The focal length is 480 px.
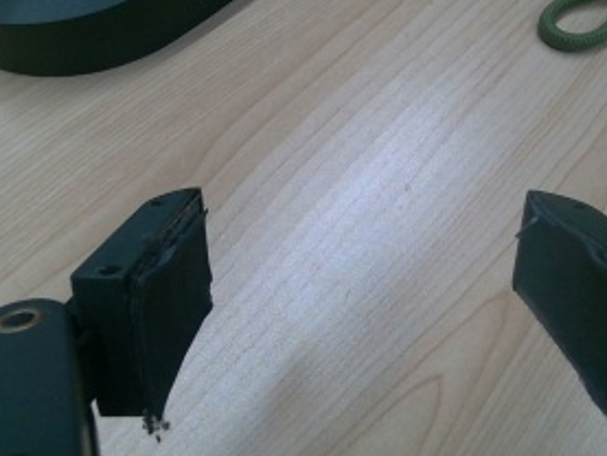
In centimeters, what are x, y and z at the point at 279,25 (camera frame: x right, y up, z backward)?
(-1.1, 9.8, -23.1)

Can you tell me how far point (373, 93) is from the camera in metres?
0.211

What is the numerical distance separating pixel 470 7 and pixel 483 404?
0.187 meters

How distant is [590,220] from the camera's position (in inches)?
3.49

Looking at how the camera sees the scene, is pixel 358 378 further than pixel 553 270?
Yes

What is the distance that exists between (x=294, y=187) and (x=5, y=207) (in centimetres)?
11.5

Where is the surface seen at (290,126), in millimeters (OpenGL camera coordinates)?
(-5, 44, -205)

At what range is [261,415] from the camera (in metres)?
0.156

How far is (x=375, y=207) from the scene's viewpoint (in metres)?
0.186

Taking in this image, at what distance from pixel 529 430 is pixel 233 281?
11.2 centimetres

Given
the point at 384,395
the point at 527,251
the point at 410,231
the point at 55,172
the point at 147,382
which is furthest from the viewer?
the point at 55,172

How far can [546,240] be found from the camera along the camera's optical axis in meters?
0.095

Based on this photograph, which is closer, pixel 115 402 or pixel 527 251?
pixel 115 402

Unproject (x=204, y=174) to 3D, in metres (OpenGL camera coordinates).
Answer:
(-0.040, 0.022, -0.197)

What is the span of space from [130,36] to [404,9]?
13.0 centimetres

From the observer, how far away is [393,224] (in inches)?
7.19

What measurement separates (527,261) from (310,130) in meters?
0.119

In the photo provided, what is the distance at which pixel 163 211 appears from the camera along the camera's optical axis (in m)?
0.100

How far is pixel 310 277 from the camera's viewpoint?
0.175m

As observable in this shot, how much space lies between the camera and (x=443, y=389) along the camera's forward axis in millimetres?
156

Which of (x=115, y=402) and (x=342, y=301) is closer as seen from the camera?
(x=115, y=402)

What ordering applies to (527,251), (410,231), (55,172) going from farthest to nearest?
(55,172) > (410,231) > (527,251)

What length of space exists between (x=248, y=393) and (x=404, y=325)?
0.189 feet
